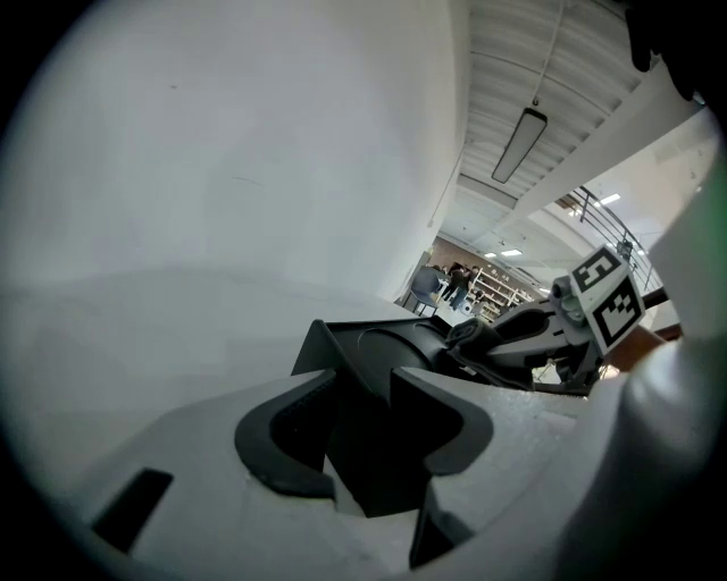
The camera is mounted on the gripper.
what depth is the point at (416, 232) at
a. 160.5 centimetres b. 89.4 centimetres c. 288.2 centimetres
a.
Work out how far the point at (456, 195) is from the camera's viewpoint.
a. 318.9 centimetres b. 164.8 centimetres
a.
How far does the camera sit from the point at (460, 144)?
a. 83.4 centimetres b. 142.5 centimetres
b.
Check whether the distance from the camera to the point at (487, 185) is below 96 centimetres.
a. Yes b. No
b.
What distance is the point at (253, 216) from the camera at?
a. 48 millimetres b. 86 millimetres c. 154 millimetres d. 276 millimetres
d.
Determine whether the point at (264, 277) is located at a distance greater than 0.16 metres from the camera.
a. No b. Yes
b.
